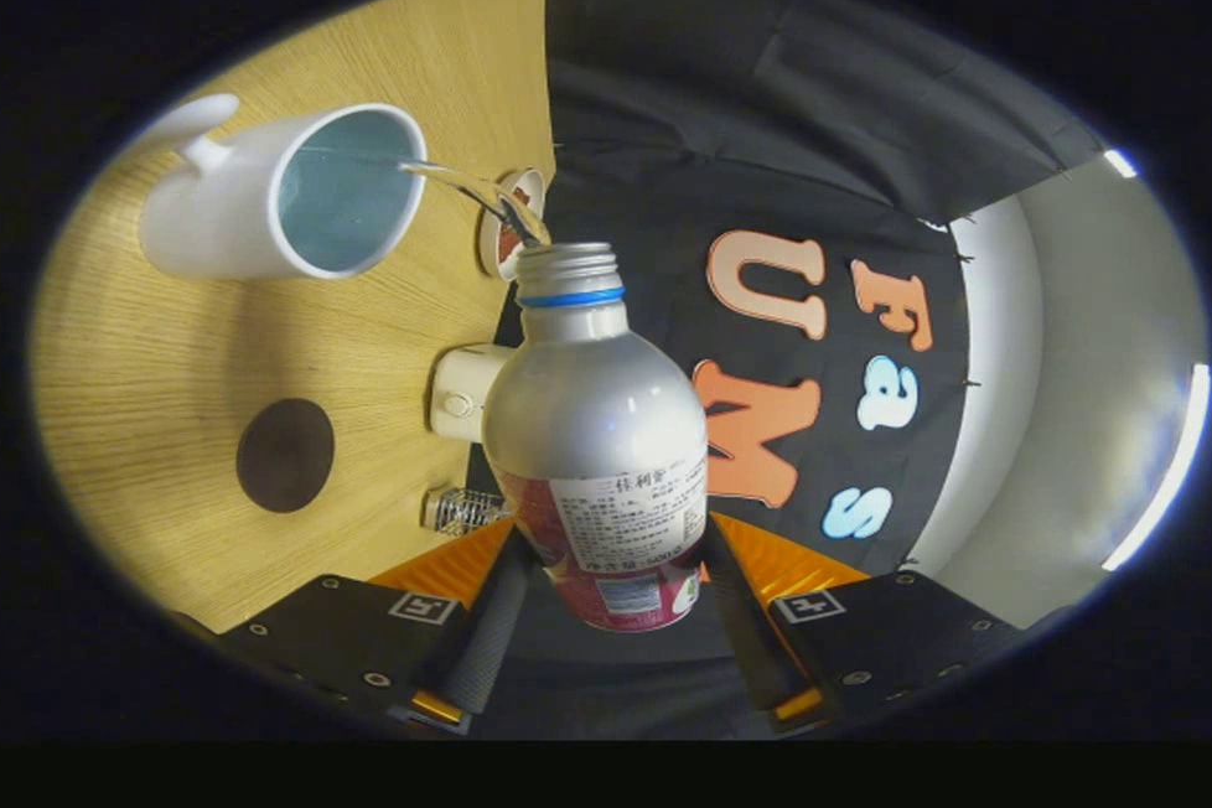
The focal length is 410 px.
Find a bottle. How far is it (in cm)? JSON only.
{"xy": [592, 428], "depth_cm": 9.5}
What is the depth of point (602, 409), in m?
0.096
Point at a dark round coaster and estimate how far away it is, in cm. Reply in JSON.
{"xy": [290, 444], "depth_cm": 22.1}
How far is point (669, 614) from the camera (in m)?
0.128
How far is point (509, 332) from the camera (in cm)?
70.2
